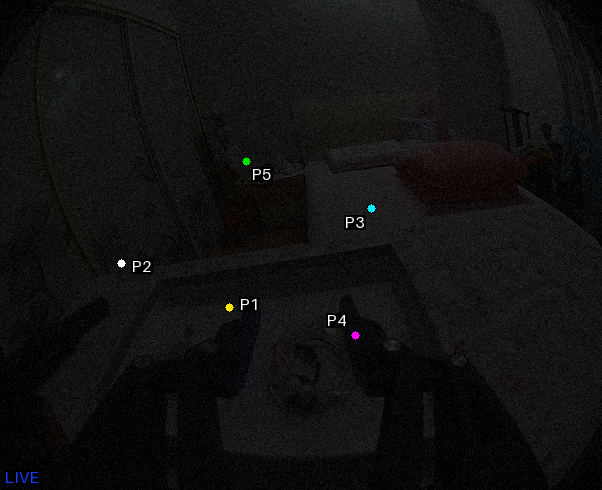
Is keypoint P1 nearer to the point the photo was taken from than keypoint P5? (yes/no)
Yes
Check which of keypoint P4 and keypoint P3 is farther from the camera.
Keypoint P3
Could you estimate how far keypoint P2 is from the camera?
942 mm
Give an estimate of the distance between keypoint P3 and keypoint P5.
1485 mm
